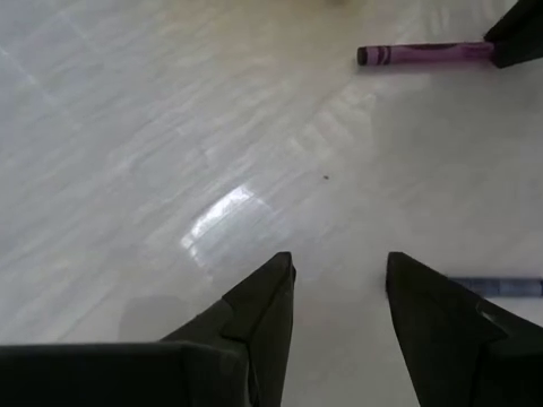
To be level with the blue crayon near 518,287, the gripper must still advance 4.2 cm.
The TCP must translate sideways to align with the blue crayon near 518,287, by 8.3 cm to the right.
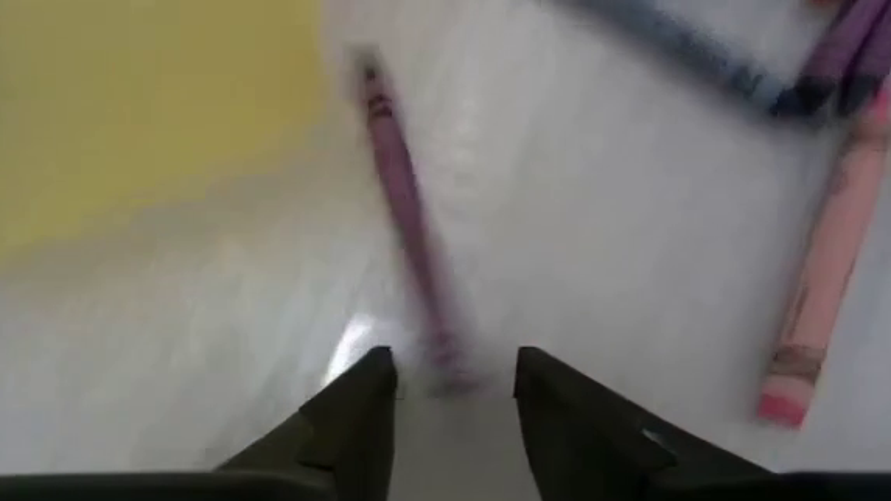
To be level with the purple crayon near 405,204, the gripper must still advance 2.7 cm.
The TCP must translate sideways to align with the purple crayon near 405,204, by 1.1 cm to the left.
